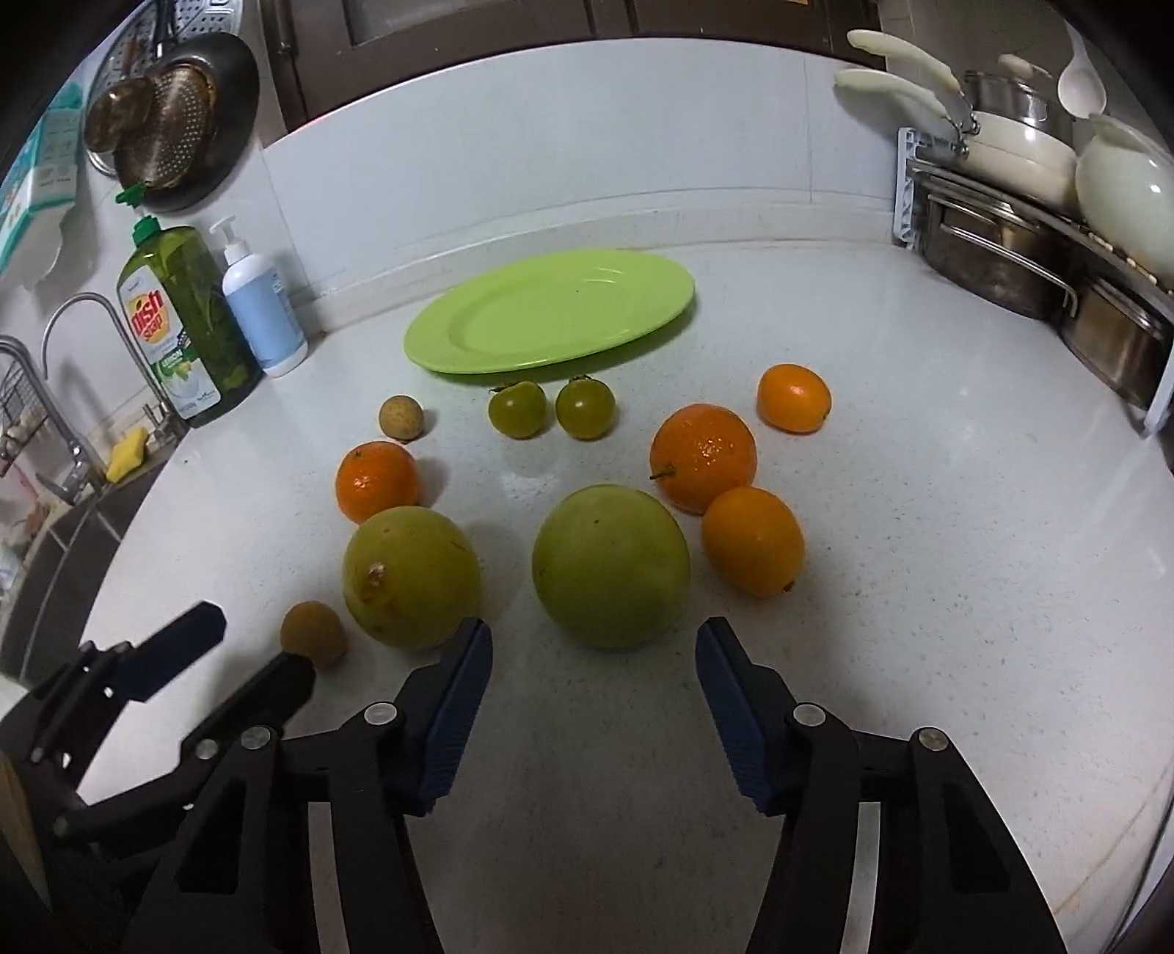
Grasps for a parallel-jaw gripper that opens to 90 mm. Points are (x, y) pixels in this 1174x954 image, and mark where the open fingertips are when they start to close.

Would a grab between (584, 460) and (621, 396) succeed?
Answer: Yes

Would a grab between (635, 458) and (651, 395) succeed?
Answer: No

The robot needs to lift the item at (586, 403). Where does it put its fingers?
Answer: [[552, 459], [614, 390]]

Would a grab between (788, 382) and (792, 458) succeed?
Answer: Yes

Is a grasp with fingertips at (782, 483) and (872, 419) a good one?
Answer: No

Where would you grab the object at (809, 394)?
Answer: [[743, 446], [847, 400]]

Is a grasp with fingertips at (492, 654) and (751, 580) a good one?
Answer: No

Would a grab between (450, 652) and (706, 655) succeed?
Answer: No

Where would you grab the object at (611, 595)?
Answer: [[503, 572], [740, 578]]

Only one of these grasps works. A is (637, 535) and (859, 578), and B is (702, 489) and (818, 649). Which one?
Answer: B

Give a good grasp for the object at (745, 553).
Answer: [[693, 525], [811, 602]]

